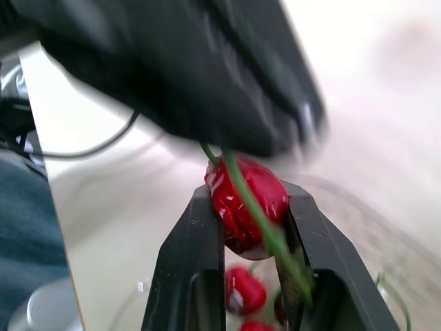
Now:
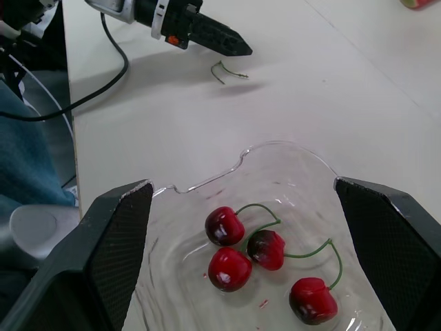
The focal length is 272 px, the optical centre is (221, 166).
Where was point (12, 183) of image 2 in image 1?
[41, 248]
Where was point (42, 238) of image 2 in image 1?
[67, 318]
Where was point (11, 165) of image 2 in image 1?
[34, 231]
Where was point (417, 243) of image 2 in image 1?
on the gripper
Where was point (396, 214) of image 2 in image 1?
on the gripper
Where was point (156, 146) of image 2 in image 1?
[143, 198]
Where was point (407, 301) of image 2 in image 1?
on the gripper
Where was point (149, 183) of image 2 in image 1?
on the gripper
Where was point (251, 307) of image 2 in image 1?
out of view
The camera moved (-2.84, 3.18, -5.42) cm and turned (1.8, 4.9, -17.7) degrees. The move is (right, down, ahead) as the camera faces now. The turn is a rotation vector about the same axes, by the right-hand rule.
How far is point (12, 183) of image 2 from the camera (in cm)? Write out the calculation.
Same point in image 1: (41, 248)
Lens distortion: small
Corrected for the turn = (41, 248) rotated by (-1.8, -4.9, 17.7) degrees = (-15, 196)
Disparity in x = -15 - 12 = -27 px
Pixels from centre = -15 - 221 = -236 px
Depth = (focal length × move right - pixels from centre × move ahead) / disparity = (272 × (-2.84) - (-236) × (-5.42)) / (-27) = (-772.48 - 1279.12) / (-27) = -2051.6 / (-27) = 76.0 cm
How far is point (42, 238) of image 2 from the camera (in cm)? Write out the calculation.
Same point in image 1: (67, 318)
Lens distortion: small
Corrected for the turn = (67, 318) rotated by (-1.8, -4.9, 17.7) degrees = (-12, 277)
Disparity in x = -12 - 42 = -54 px
Pixels from centre = -12 - 221 = -233 px
Depth = (focal length × move right - pixels from centre × move ahead) / disparity = (272 × (-2.84) - (-233) × (-5.42)) / (-54) = (-772.48 - 1262.86) / (-54) = -2035.34 / (-54) = 37.7 cm
